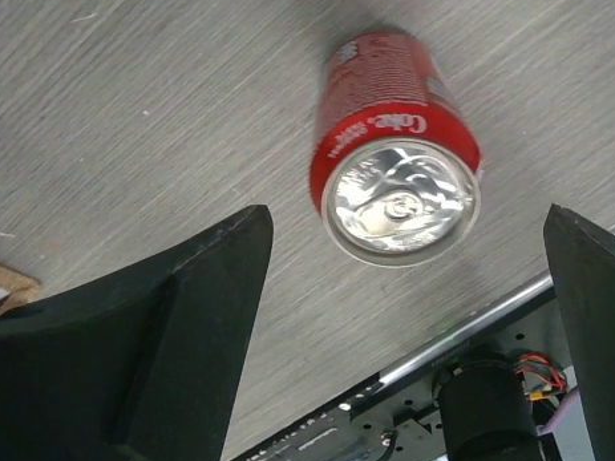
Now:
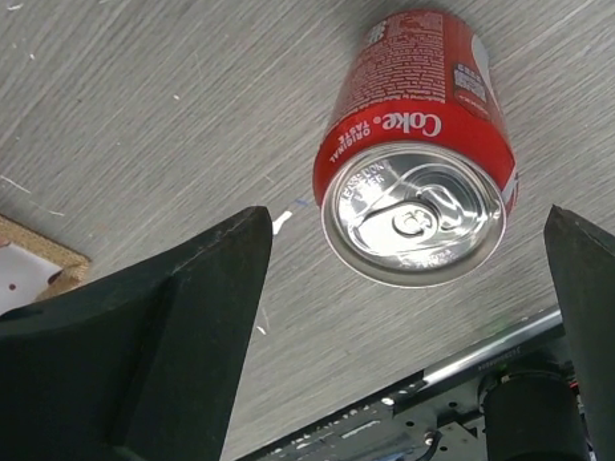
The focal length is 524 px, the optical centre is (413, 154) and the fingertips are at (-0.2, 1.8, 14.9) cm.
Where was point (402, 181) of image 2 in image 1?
[391, 173]
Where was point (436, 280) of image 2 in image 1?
[419, 260]
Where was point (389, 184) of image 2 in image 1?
[381, 175]
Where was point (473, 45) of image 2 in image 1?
[433, 61]
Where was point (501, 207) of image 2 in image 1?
[474, 191]
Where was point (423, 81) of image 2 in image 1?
[403, 89]
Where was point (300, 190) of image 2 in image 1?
[267, 199]
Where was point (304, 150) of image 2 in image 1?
[271, 161]
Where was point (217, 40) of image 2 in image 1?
[190, 58]
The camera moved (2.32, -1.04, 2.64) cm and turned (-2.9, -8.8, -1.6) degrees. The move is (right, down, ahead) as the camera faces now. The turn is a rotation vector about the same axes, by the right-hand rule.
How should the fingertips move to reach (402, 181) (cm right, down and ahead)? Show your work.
Same point in image 1: (391, 173)
Lens distortion: small
Corrected for the turn = (391, 173) rotated by (2.9, 8.8, 1.6) degrees = (472, 147)
Parallax in x = 472 - 402 = 70 px
Pixels from centre = 472 - 413 = 59 px
Depth = (focal length * move right - pixels from centre * move ahead) / parallax = (524 * 2.32 - 59 * 2.64) / 70 = (1215.68 - 155.76) / 70 = 1059.92 / 70 = 15.1 cm
Right of the camera = (x - centre x) * depth / focal length = (402 - 413) * 15.1 / 524 = -0.3 cm
Down from the camera = (y - centre y) * depth / focal length = (181 - 154) * 15.1 / 524 = 0.8 cm
Offset = (right, down, depth) - fingertips = (-0.3, 0.8, 15.1) - (-0.2, 1.8, 14.9) = (-0.1, -1.0, 0.2) cm
Between the fingers? maybe
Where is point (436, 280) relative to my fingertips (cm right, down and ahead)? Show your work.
Same point in image 1: (419, 260)
Lens distortion: small
Corrected for the turn = (419, 260) rotated by (2.9, 8.8, 1.6) degrees = (497, 235)
Parallax in x = 497 - 436 = 61 px
Pixels from centre = 497 - 413 = 84 px
Depth = (focal length * move right - pixels from centre * move ahead) / parallax = (524 * 2.32 - 84 * 2.64) / 61 = (1215.68 - 221.76) / 61 = 993.92 / 61 = 16.3 cm
Right of the camera = (x - centre x) * depth / focal length = (436 - 413) * 16.3 / 524 = 0.7 cm
Down from the camera = (y - centre y) * depth / focal length = (280 - 154) * 16.3 / 524 = 3.9 cm
Offset = (right, down, depth) - fingertips = (0.7, 3.9, 16.3) - (-0.2, 1.8, 14.9) = (0.9, 2.1, 1.4) cm
Between the fingers? no
